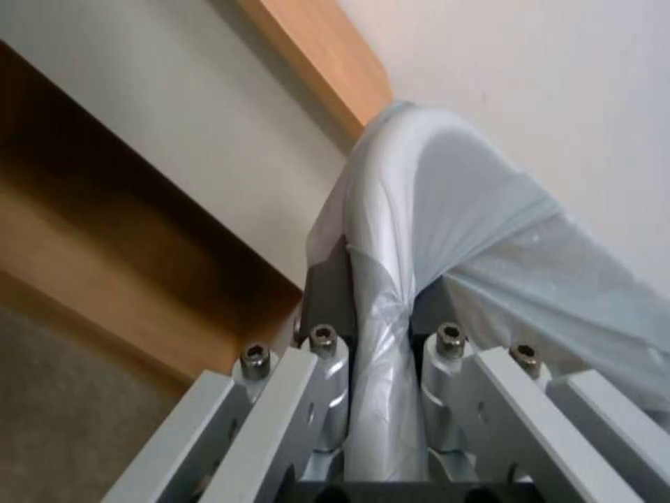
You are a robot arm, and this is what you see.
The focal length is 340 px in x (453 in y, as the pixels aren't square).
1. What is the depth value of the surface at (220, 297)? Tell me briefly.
The scene depth at the surface at (220, 297) is 602mm.
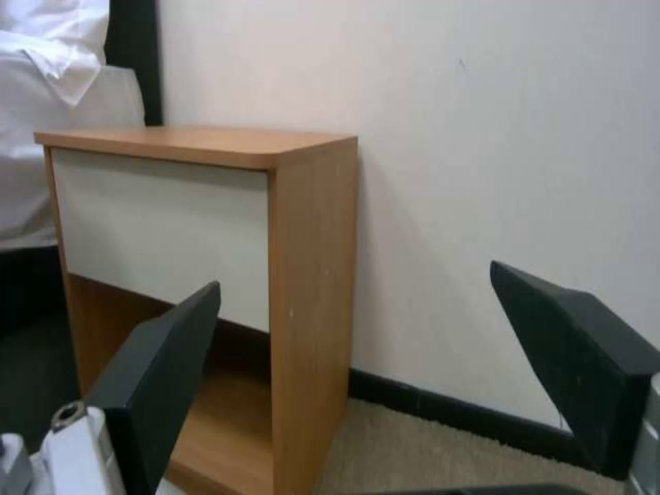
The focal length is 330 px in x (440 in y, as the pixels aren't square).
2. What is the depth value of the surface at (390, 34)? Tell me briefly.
The scene depth at the surface at (390, 34) is 601mm.
